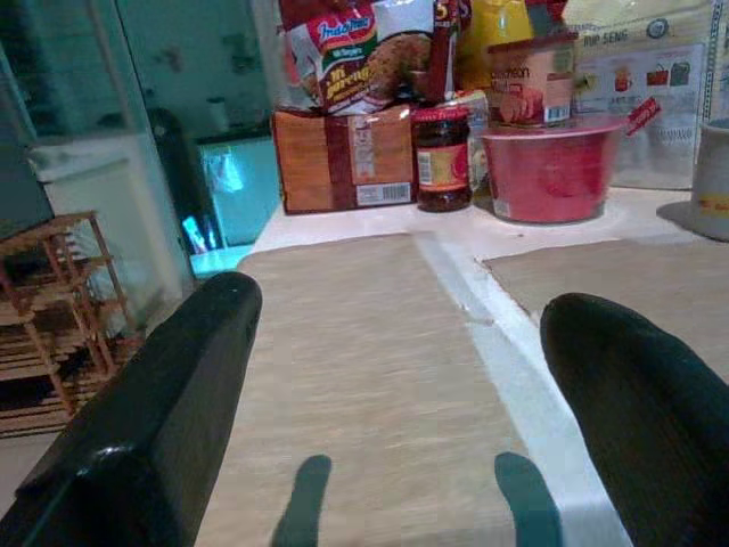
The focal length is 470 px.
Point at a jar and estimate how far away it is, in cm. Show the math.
Location: (441, 128)
Edge pixels: (440, 107), (444, 211)
Apparent size = √((444 − 440)² + (211 − 107)²) = 104 px
True size ≈ 10.7 cm
Depth = focal length × true size ÷ apparent size = 470 × 10.7 ÷ 104 = 48.4 cm
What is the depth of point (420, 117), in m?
0.48
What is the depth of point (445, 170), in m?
0.49
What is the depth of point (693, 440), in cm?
6.1
